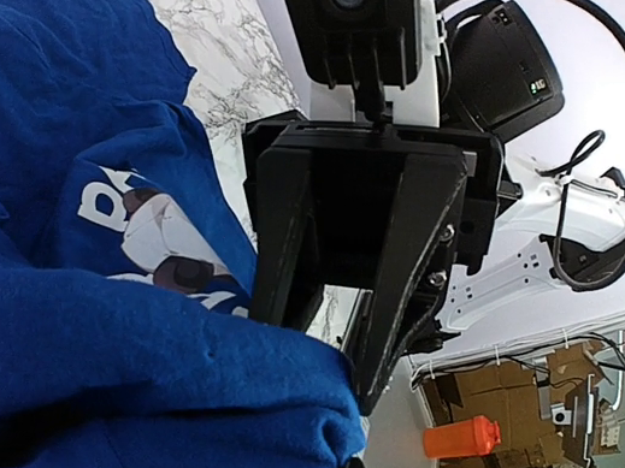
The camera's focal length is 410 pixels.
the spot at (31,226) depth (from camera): 195 millimetres
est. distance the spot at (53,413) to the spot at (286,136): 119 millimetres
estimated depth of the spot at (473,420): 787 millimetres
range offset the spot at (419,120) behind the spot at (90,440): 82 millimetres
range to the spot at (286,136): 150 millimetres
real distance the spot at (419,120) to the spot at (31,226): 209 millimetres
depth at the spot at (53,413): 70 millimetres
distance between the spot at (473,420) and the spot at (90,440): 903 millimetres
